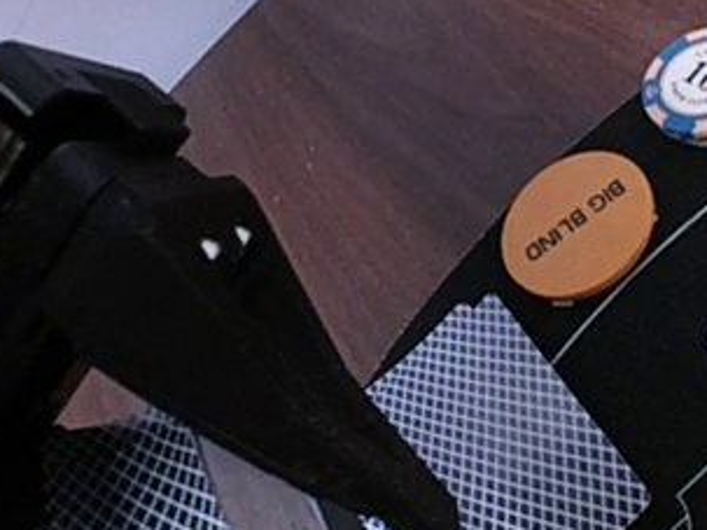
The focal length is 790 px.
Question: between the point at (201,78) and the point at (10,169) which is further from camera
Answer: the point at (201,78)

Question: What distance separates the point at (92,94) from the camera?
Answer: 11.0 centimeters

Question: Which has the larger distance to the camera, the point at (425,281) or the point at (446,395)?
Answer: the point at (425,281)

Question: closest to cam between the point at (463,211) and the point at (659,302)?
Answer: the point at (659,302)

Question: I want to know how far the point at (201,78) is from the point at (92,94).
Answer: 36.0 centimeters

